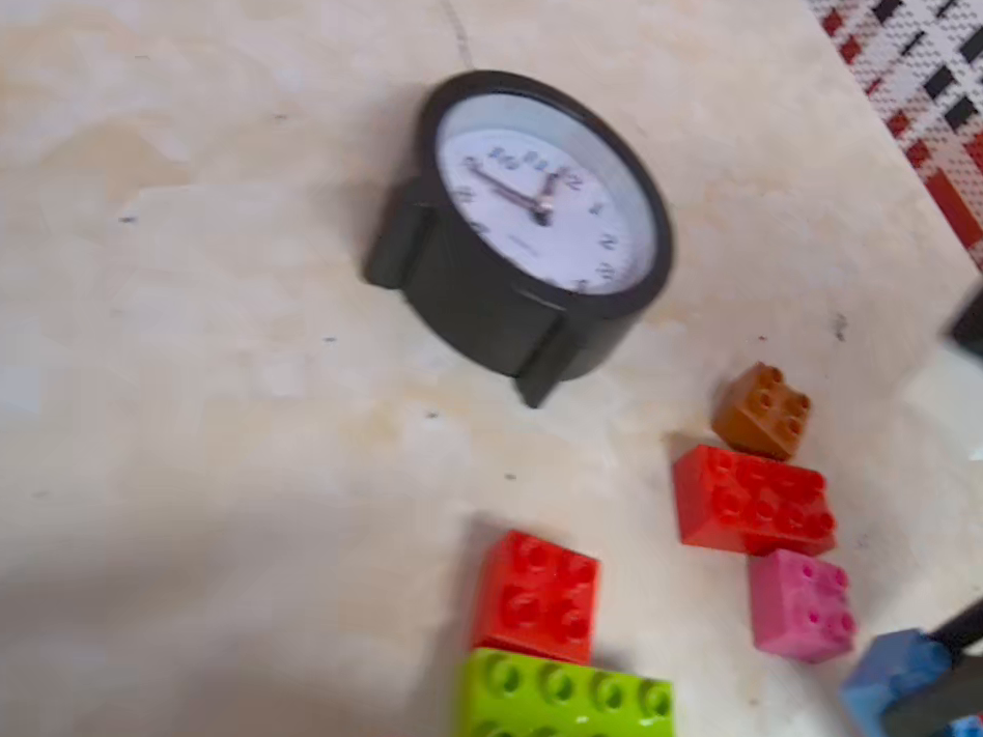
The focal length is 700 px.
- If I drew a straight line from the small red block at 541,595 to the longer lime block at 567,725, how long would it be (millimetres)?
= 34
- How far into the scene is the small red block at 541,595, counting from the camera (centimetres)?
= 20.4
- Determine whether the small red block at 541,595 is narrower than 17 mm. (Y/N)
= N
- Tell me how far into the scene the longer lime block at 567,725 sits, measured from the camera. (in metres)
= 0.192
